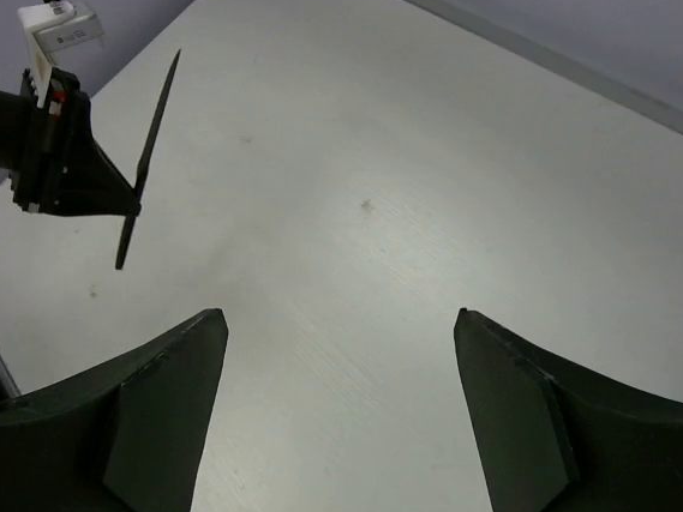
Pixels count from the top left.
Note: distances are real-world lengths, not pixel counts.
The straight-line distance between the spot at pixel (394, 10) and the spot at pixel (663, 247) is 439mm.
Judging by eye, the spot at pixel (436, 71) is 576mm from the camera.
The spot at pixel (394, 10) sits 630mm from the camera.
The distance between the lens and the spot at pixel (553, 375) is 88mm.
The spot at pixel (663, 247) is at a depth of 438mm.
